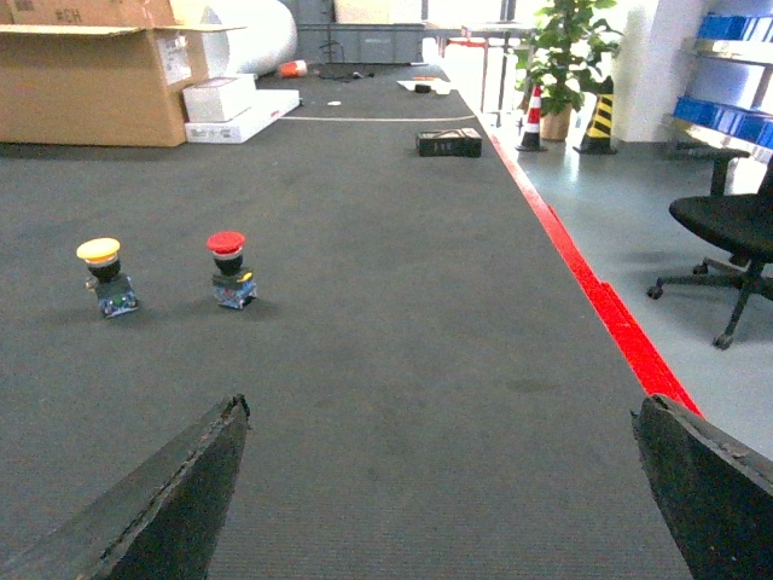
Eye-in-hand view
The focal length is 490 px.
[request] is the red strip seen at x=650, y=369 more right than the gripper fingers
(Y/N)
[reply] Y
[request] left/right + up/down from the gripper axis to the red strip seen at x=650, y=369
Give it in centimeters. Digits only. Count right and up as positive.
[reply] 22.9, -21.7
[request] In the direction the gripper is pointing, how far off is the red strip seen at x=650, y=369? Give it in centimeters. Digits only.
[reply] 29.3
